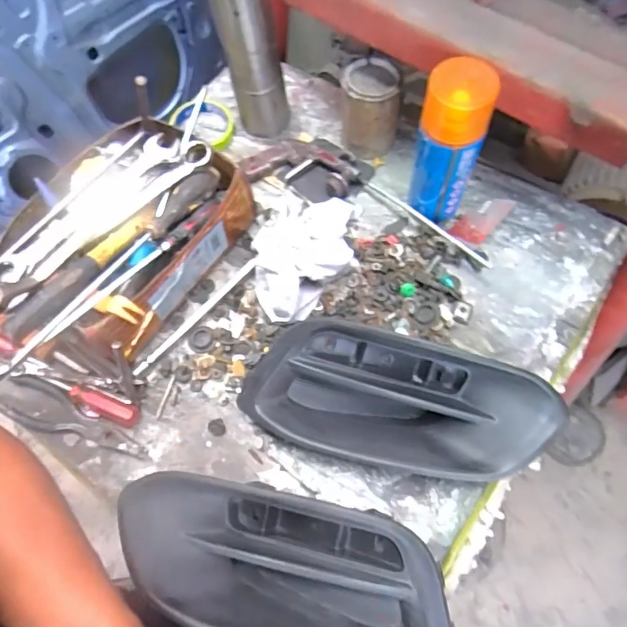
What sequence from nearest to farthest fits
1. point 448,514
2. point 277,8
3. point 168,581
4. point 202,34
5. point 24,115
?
point 168,581 → point 448,514 → point 277,8 → point 24,115 → point 202,34

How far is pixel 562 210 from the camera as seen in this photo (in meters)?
0.613

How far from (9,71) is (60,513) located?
128.8cm

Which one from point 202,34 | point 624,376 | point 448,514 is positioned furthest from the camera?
point 202,34

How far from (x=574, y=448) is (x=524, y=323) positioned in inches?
32.53

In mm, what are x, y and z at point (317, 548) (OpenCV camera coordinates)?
(4, 215, 460)

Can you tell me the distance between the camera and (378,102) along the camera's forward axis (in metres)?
0.587

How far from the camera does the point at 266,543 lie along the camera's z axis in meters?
0.462

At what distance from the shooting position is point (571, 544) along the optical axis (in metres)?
1.174

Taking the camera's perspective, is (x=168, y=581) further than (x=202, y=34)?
No

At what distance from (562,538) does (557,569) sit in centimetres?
7.0

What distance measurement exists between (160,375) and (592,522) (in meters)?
1.113

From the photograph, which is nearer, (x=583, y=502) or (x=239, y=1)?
(x=239, y=1)

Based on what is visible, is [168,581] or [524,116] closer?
[168,581]

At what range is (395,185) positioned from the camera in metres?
0.654

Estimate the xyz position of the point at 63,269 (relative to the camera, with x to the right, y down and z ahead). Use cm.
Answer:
(-25.6, -4.5, 51.5)

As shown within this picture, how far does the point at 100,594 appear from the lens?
1.018 feet

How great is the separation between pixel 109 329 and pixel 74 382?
10.6cm

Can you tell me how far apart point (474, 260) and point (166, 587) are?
1.529ft

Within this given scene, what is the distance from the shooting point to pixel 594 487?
1.204 metres

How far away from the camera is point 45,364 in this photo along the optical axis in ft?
1.866

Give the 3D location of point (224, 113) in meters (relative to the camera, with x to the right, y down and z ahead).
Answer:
(-0.125, -0.282, 0.707)

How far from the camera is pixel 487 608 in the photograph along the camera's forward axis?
3.763 feet
